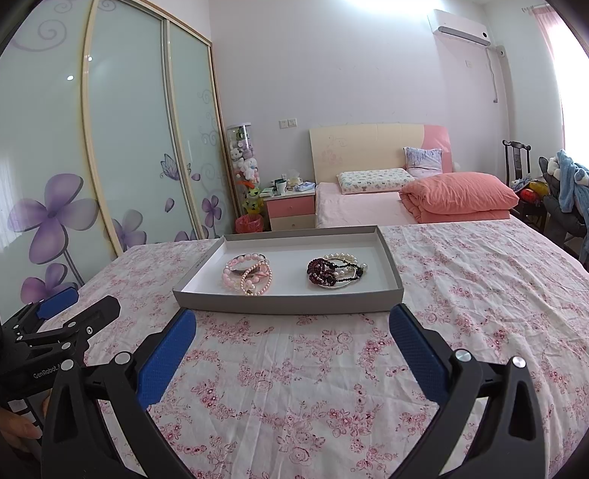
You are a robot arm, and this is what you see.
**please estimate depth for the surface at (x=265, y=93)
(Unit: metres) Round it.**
About 2.0 meters.

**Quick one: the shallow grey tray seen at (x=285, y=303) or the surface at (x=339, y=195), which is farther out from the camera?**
The surface at (x=339, y=195).

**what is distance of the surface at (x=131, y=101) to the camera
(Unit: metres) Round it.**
About 0.9 meters.

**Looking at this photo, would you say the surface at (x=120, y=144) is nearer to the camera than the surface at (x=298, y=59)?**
Yes.

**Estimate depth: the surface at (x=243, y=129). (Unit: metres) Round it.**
About 2.0 meters.

